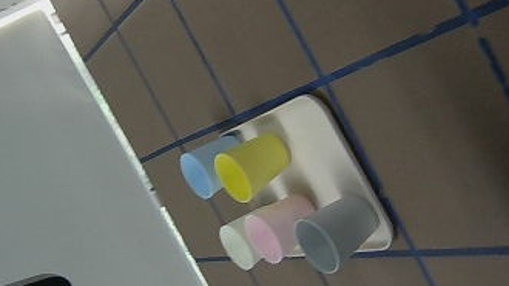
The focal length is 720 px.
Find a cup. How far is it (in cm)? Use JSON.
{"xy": [330, 234], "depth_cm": 86.2}
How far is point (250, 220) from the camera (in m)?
1.01
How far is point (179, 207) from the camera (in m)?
1.45
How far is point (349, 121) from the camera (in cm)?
85.8
